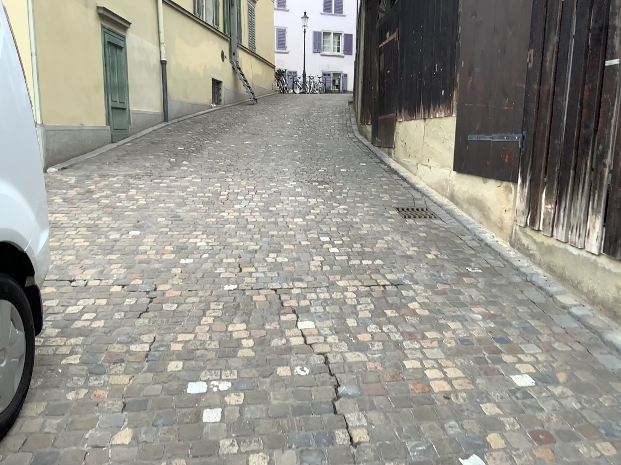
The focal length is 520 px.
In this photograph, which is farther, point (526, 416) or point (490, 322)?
point (490, 322)

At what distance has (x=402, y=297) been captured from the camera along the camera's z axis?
3430 mm

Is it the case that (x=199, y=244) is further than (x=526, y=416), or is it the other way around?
(x=199, y=244)

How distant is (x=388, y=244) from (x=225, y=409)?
2589 mm

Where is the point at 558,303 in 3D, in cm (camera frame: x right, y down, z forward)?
(167, 46, 341)

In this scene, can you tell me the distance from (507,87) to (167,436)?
3.85 meters

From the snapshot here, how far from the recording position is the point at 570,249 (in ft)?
11.4

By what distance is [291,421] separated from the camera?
7.16 ft

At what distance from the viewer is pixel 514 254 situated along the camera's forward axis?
14.0 feet

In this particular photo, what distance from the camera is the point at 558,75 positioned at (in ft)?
11.9

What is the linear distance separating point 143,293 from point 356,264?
5.29 ft

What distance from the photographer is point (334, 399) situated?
7.66 ft

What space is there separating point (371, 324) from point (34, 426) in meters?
1.79

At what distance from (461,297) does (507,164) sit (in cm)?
156

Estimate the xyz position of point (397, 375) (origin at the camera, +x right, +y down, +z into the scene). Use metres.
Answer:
(0.45, 0.70, 2.53)

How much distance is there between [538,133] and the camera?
389 centimetres

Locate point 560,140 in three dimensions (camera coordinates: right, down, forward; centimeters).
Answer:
(178, -64, 359)

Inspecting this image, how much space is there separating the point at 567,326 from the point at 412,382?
1.21 meters

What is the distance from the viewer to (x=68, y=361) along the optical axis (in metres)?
2.57

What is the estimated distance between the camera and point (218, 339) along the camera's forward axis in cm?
284

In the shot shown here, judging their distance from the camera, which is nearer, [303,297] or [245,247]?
[303,297]

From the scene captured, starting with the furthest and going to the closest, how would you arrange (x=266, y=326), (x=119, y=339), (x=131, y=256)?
(x=131, y=256), (x=266, y=326), (x=119, y=339)

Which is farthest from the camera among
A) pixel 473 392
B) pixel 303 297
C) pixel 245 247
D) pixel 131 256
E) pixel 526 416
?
pixel 245 247
